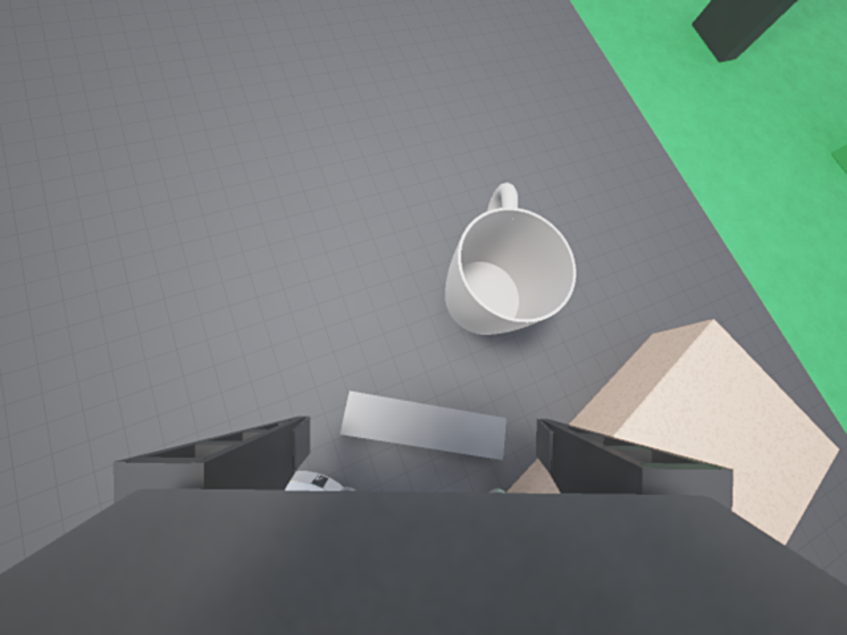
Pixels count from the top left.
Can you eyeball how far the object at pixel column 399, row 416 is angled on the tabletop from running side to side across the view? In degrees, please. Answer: about 9 degrees
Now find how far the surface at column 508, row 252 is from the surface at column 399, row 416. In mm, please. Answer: about 138mm
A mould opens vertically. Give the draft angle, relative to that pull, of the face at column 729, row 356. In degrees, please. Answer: about 90 degrees
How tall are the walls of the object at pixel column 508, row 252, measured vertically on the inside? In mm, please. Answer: about 62mm
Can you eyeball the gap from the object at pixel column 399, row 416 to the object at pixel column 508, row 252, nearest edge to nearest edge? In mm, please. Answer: about 53mm
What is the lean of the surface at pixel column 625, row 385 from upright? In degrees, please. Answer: about 0 degrees
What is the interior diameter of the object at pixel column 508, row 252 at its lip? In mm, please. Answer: about 68mm
